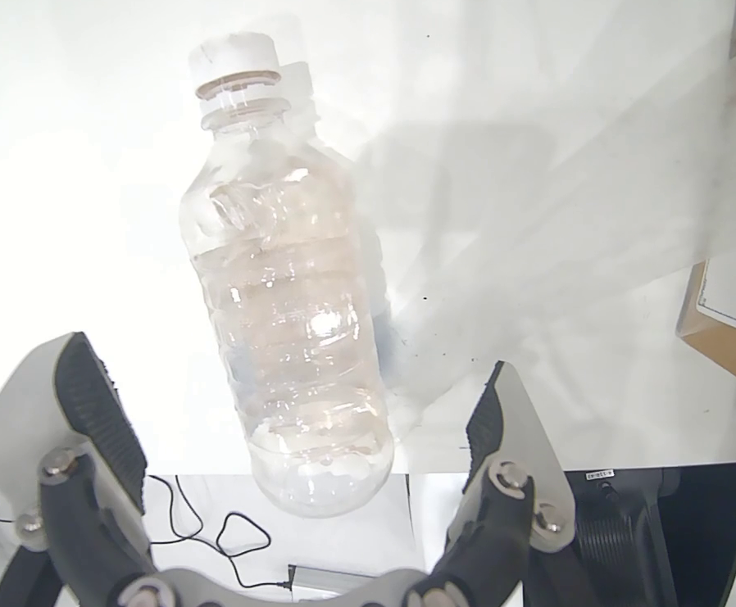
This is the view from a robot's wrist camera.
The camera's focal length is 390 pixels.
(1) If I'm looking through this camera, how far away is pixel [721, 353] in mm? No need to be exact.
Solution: 183
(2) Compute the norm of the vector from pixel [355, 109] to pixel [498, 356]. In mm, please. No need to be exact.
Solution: 130
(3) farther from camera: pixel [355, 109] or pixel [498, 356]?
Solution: pixel [498, 356]
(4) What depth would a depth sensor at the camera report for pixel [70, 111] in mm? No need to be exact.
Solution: 166
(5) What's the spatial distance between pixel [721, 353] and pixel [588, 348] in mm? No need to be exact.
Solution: 51
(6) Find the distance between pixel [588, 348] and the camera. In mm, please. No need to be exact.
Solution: 199
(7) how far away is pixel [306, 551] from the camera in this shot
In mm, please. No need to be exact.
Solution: 1034
